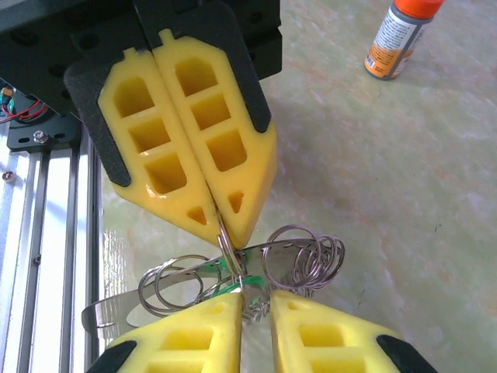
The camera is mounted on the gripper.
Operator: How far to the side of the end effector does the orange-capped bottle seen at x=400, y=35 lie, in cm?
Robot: Just about 18.1 cm to the right.
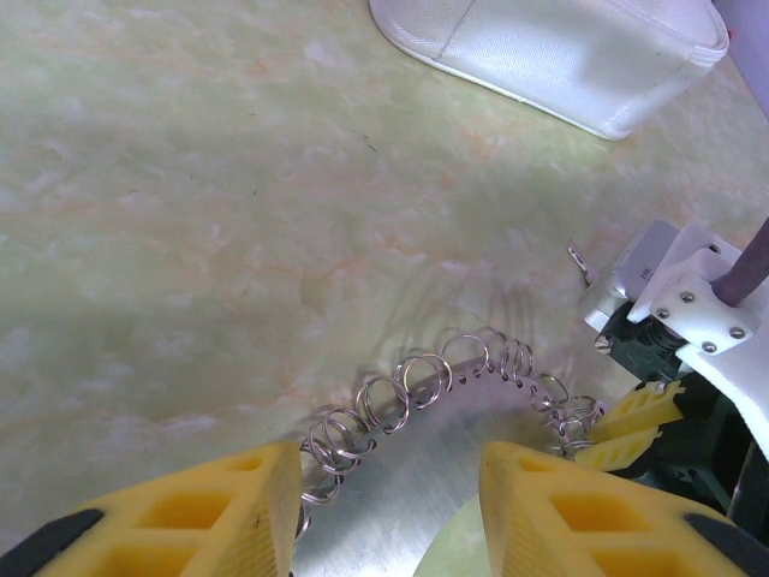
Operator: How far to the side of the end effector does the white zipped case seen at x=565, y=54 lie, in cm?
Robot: Just about 11.5 cm to the right.
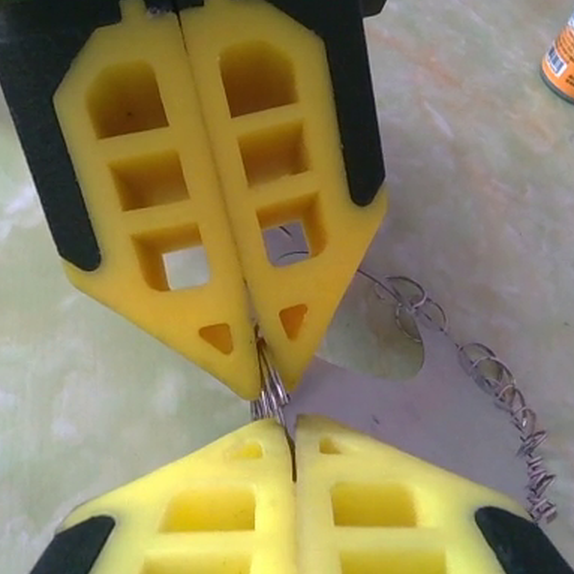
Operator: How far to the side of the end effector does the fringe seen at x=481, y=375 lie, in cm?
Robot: Just about 8.3 cm to the right.
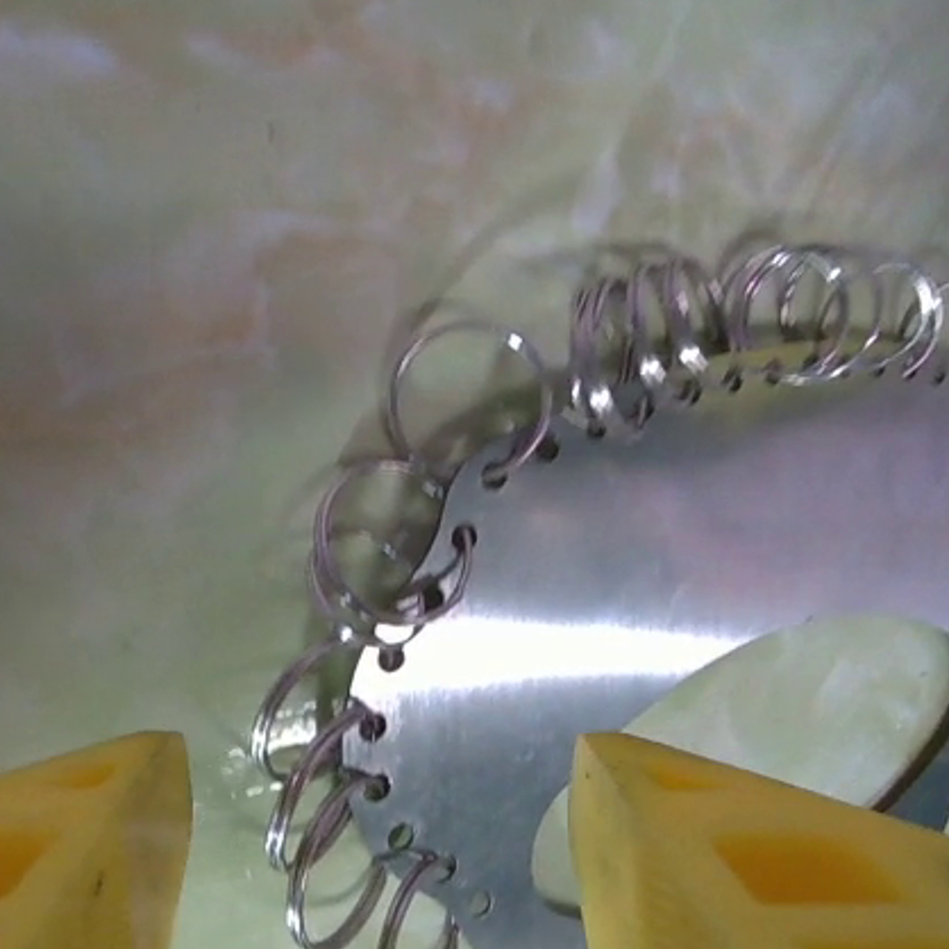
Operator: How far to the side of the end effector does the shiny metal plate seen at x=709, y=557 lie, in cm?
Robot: Just about 5.7 cm to the right.
